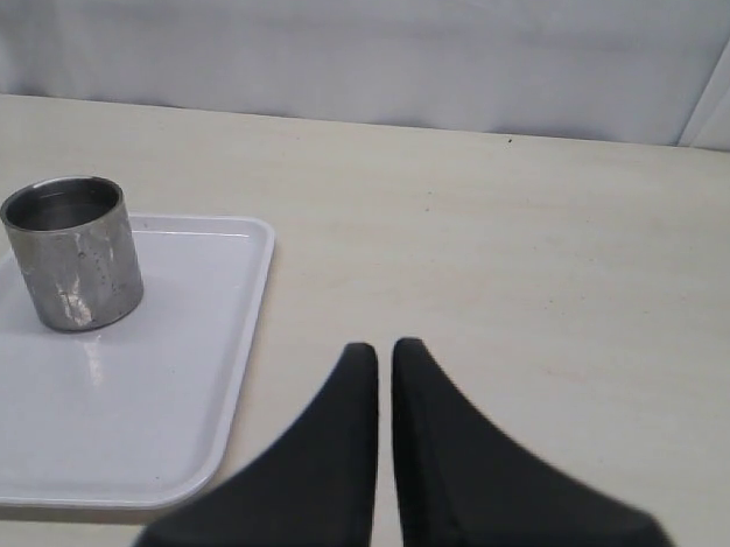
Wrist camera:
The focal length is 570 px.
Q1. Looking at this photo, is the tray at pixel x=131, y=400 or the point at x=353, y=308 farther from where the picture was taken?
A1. The point at x=353, y=308

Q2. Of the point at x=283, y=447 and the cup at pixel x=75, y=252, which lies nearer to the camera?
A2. The point at x=283, y=447

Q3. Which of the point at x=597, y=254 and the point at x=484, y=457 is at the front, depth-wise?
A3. The point at x=484, y=457

